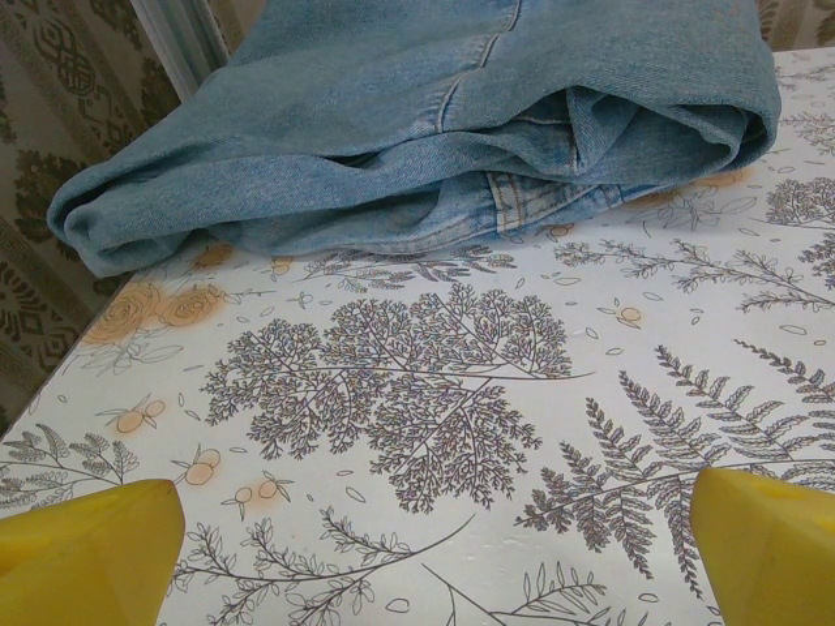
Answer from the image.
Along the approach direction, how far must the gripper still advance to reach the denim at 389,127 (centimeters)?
18.2 centimeters
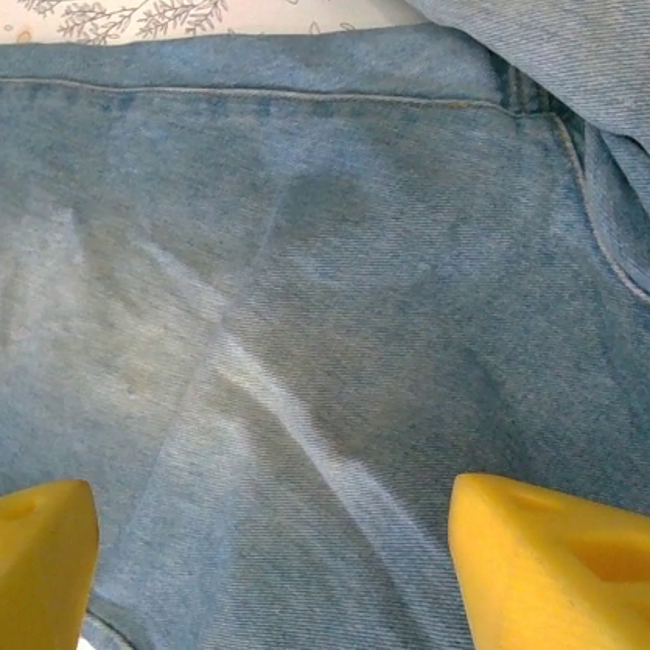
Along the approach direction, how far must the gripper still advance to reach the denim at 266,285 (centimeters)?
15.8 centimeters
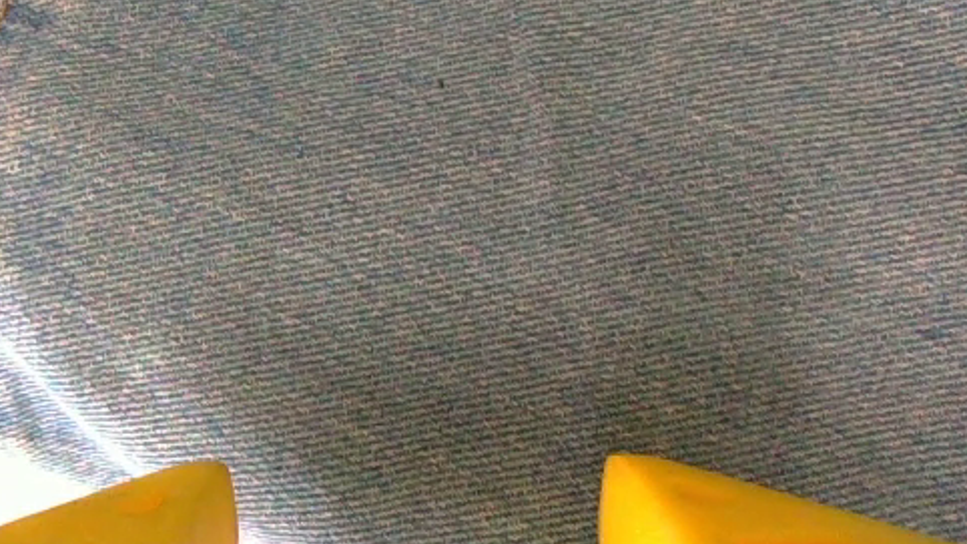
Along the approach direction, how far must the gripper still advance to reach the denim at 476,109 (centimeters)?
3.6 centimeters
